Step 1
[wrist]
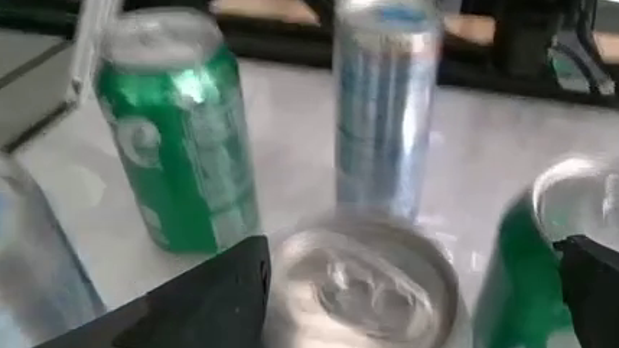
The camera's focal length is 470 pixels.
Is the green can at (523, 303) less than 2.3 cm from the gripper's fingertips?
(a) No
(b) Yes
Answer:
(a) No
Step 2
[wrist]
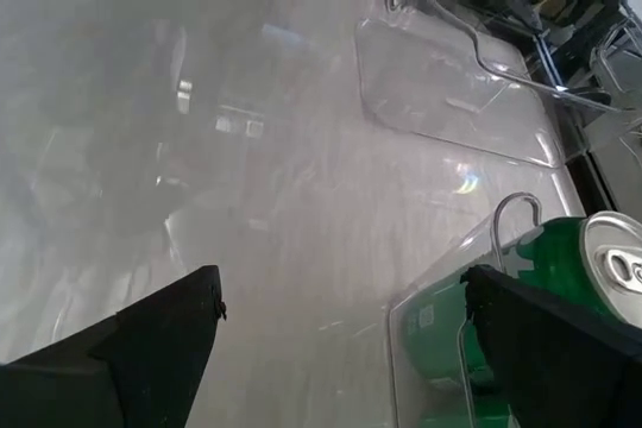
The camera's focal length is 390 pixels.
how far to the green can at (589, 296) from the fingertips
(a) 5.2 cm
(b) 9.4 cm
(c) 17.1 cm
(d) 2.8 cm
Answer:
(b) 9.4 cm
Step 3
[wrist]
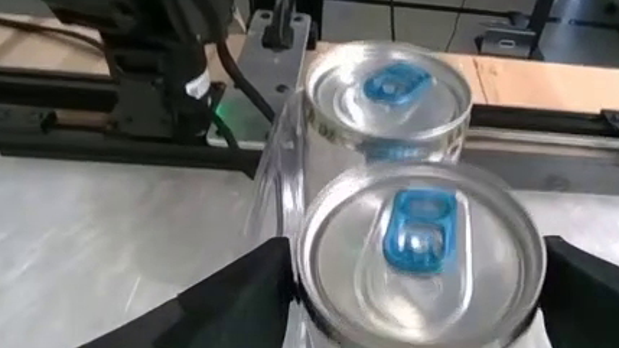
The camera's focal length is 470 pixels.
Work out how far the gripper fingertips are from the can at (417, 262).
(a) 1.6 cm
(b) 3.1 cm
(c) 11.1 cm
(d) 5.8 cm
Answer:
(a) 1.6 cm
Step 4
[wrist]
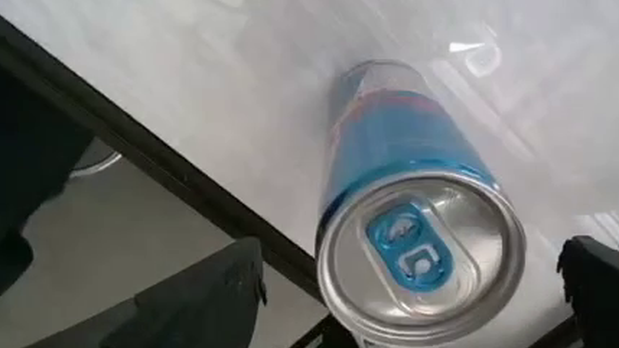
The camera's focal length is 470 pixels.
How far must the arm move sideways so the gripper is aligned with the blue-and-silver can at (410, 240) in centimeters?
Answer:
0.1 cm left
